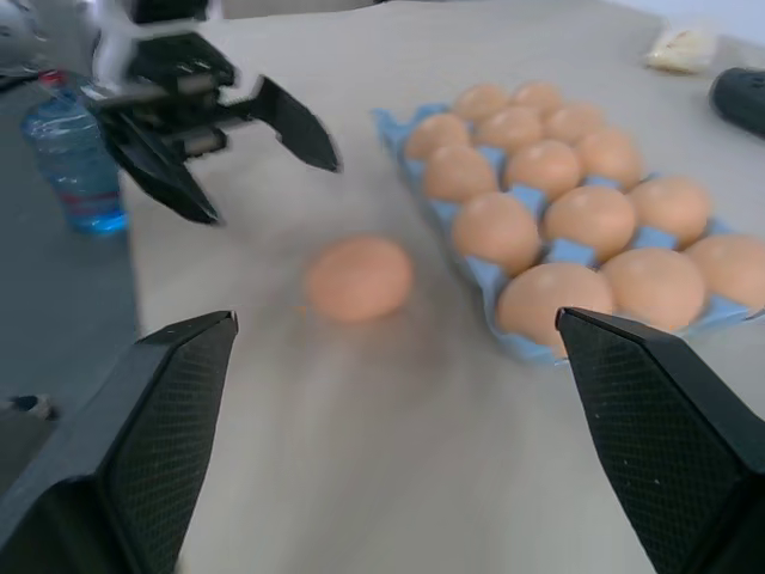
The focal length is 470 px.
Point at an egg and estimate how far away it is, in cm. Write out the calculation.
Location: (360, 276)
Edges: (304, 289), (413, 269)
Span in the image = √((413 - 304)² + (289 - 269)²) = 111 px
Real span ≈ 5.1 cm
Distance from the camera = focal length · real span / span in the image = 470 · 5.1 / 111 = 21.6 cm
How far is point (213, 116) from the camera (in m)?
0.257
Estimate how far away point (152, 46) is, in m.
0.221
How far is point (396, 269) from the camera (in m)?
0.216
